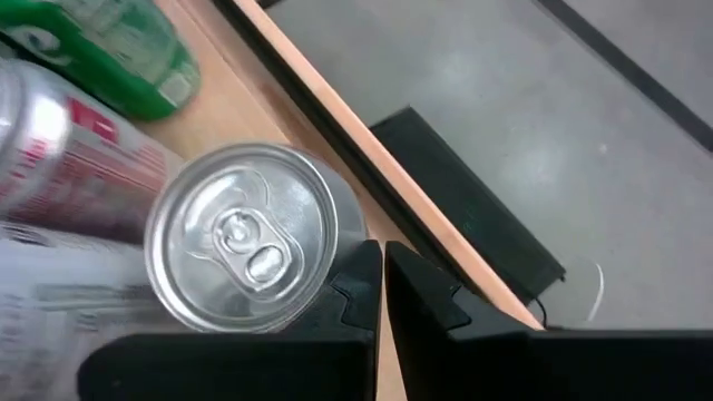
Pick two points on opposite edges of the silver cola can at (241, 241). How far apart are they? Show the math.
Physical size: about 6.2 cm
Edges: (177, 316), (312, 158)
Size in pixels = sqrt((312 - 177)^2 + (316 - 158)^2) = 208 px
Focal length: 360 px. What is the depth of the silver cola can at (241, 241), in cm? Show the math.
Distance from the camera = focal length * physical size / size in pixels = 360 * 6.2 / 208 = 10.7 cm
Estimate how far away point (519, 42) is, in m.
1.368
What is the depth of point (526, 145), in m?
1.259
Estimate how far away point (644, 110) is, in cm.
124.7
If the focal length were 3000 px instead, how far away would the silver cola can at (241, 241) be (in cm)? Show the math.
Distance from the camera = focal length * physical size / size in pixels = 3000 * 6.2 / 208 = 89.4 cm
